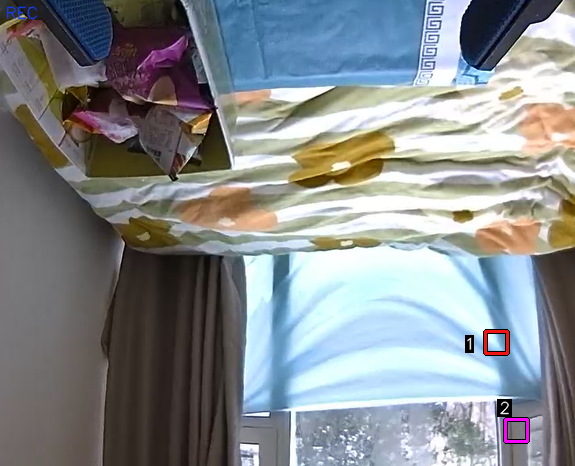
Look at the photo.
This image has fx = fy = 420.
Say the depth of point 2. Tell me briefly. Its depth is about 136 centimetres.
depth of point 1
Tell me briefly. 150 centimetres from the camera.
